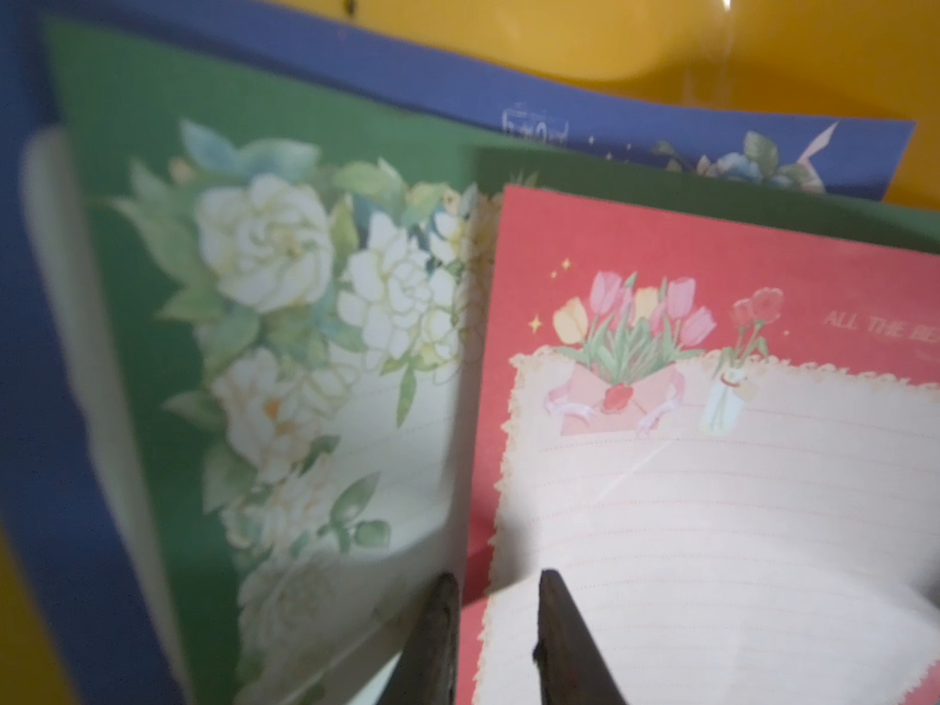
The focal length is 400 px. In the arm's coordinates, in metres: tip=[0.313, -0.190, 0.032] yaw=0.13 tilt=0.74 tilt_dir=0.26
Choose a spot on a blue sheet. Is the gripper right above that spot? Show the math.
Blue sheet: at (545, 107)
Going straight down, the gripper lands at: (498, 586)
Error right in the image ≈ 0.015 m
Error up in the image ≈ 0.095 m
Image right, in the arm's axes = (cos(yaw), sin(yaw)) = (cos(0.13), sin(0.13)) = (0.992, 0.130)
Image up, in the arm's axes = (-sin(yaw), cos(yaw)) = (-0.130, 0.992)
Move = error right * image right + error up * image up = 0.015 * (0.992, 0.130) + 0.095 * (-0.130, 0.992) = (0.003, 0.096) m
Goal = tip + move = (0.313, -0.190) + (0.003, 0.096) = (0.316, -0.094) m
Length of the move = sqrt(0.003^2 + 0.096^2) = 0.096 m
Lined up (within 0.02 m)? 0.096 >= 0.02, so no
